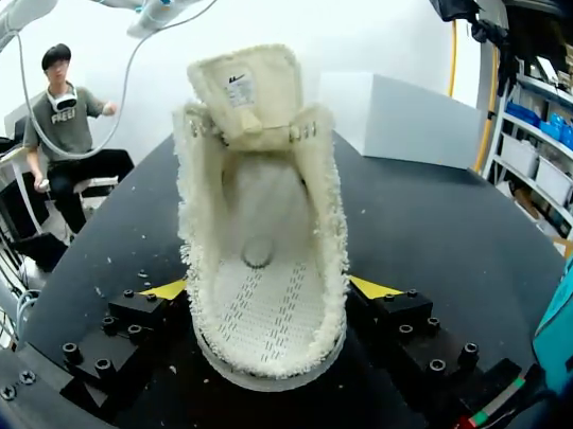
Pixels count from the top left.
Prompt: Depth of the surface at (389, 141) from the viewer? In inches, please.
Response: 13.7 inches

Prompt: For this image, determine the depth of the surface at (455, 160). In inches, please.
Response: 14.6 inches

Prompt: Distance from the surface at (394, 217) to the surface at (118, 60)? In inches, please.
Response: 72.9 inches

Prompt: I want to know how far the surface at (337, 100) is from the camera. In inches, please.
Response: 17.9 inches

